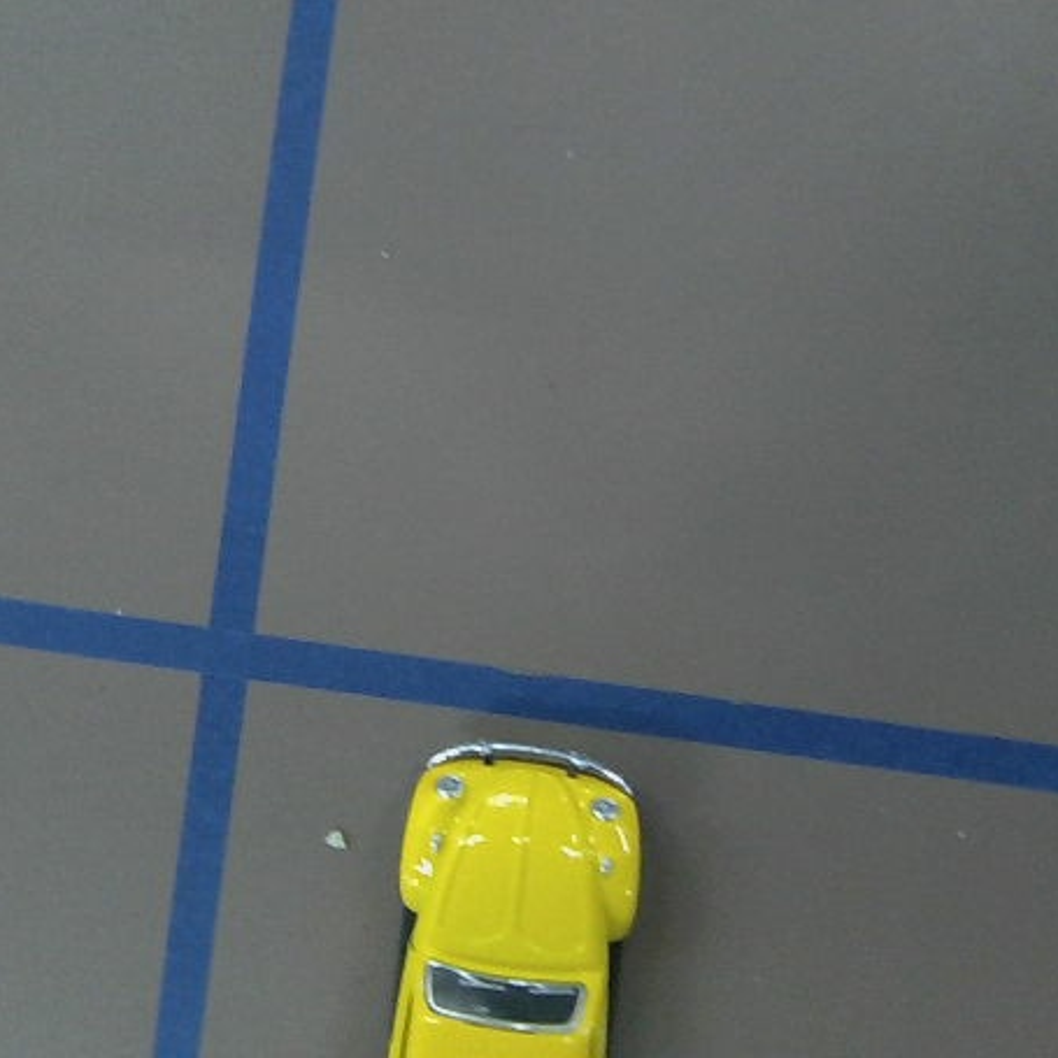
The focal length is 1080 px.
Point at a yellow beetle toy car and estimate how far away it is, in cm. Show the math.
Position in the image: (519, 870)
Opposite edges: (403, 897), (635, 911)
Size in the image = sqrt((635 - 403)^2 + (911 - 897)^2) = 232 px
Physical size ≈ 4.6 cm
Depth = focal length * physical size / size in the image = 1080 * 4.6 / 232 = 21.4 cm
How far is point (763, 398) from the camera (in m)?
0.24
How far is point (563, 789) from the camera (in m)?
0.21
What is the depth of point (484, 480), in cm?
23.9
